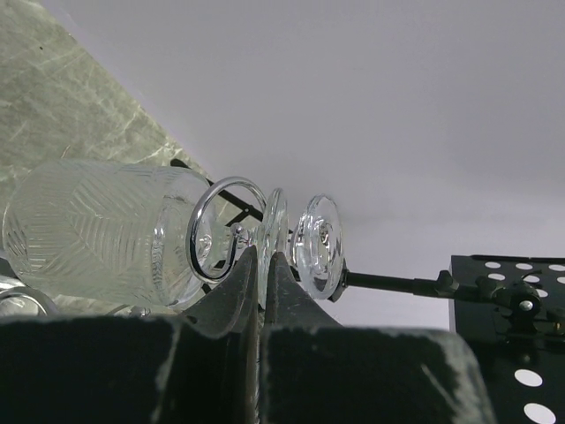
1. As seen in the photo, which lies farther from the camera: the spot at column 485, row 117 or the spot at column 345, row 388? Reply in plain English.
Of the spot at column 485, row 117 and the spot at column 345, row 388, the camera is farther from the spot at column 485, row 117.
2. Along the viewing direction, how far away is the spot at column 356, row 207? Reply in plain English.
From the viewpoint of this photo, the spot at column 356, row 207 is 70.2 cm away.
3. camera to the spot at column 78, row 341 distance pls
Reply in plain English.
The spot at column 78, row 341 has a depth from the camera of 3.3 cm.
